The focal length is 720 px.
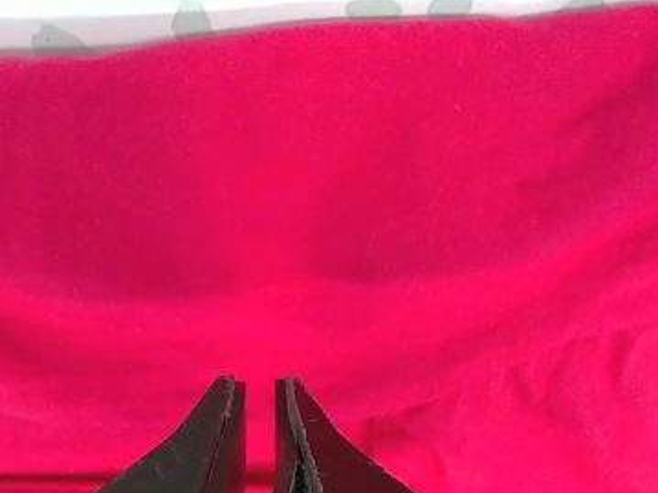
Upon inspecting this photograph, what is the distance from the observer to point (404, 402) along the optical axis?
20.8 cm

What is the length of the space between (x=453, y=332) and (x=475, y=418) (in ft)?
0.106

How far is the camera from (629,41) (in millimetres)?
168

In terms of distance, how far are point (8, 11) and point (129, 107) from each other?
3.0 cm

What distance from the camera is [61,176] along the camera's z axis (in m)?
0.160

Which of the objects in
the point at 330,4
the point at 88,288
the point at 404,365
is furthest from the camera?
the point at 404,365

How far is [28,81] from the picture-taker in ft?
0.490

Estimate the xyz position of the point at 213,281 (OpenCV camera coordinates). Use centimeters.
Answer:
(-2.9, 0.9, 18.1)

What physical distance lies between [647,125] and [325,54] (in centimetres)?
7.9

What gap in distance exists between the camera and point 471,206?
18.3 centimetres

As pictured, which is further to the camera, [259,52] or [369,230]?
[369,230]

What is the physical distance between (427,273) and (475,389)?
4.3cm

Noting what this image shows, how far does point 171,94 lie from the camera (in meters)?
0.157

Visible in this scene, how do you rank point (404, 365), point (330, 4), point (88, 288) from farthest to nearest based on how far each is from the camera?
point (404, 365)
point (88, 288)
point (330, 4)

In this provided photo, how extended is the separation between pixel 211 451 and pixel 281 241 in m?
0.087

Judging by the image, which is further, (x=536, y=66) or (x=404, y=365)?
(x=404, y=365)

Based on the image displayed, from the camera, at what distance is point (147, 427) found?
199 millimetres

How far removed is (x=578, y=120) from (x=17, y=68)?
4.96 inches

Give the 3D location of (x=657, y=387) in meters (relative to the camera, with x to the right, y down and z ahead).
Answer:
(0.098, 0.042, 0.221)

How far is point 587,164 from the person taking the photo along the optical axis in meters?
0.181

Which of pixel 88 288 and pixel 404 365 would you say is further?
pixel 404 365

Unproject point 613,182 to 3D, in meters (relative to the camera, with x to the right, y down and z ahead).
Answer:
(0.069, -0.015, 0.185)

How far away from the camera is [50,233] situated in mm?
166
